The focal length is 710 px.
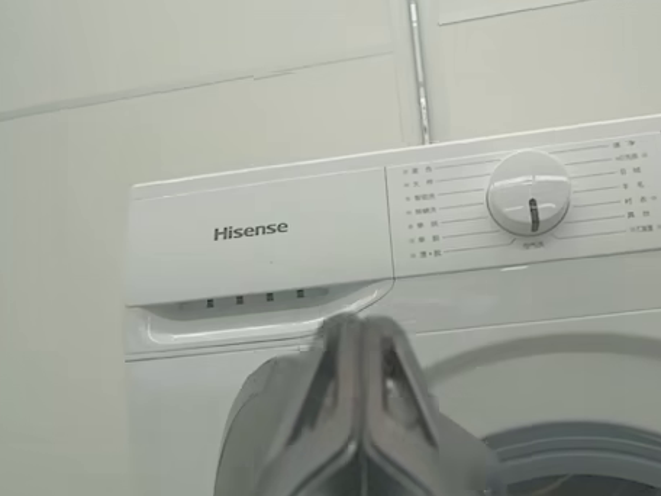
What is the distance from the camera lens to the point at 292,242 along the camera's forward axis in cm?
48.6

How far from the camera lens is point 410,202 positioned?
0.47 meters

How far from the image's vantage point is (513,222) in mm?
449

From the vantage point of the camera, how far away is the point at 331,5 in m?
0.91

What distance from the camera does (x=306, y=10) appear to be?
915 millimetres

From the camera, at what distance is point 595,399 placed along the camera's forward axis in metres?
0.43

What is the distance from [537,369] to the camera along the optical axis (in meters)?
0.44

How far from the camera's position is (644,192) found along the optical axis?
0.43 m

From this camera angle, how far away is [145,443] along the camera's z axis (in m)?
0.47
